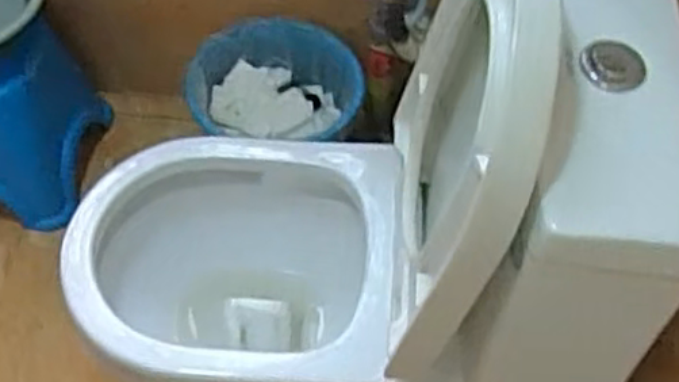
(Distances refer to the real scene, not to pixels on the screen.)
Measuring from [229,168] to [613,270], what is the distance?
56.9cm

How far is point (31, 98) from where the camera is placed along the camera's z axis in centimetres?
144.2

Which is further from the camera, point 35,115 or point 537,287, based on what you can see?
point 35,115

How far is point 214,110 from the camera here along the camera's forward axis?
145.4 cm

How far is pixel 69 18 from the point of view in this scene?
5.276 ft

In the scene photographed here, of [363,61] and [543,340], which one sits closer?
[543,340]

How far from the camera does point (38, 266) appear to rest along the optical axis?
1.592 m

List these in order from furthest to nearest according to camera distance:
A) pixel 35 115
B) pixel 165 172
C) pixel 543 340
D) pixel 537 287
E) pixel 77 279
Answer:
pixel 35 115, pixel 165 172, pixel 77 279, pixel 543 340, pixel 537 287

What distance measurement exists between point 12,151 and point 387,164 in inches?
25.62

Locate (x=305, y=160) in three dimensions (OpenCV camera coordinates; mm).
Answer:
(-45, -39, 1178)

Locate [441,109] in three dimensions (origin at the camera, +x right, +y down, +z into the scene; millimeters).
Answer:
(115, -92, 1029)

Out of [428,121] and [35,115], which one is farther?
[35,115]

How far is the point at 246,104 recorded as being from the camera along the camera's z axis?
1.470 metres

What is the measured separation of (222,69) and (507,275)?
2.706 feet

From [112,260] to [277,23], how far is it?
1.616 feet

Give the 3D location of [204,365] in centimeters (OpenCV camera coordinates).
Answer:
(-14.7, 19.0, 99.2)

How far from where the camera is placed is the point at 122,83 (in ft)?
5.502

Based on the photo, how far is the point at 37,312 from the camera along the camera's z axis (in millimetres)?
1540

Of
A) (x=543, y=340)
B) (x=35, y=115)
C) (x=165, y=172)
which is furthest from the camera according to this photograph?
(x=35, y=115)

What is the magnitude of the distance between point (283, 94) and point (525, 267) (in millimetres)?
788

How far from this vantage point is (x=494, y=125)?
35.02 inches

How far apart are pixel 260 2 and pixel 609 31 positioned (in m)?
0.820

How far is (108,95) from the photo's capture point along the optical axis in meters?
1.684
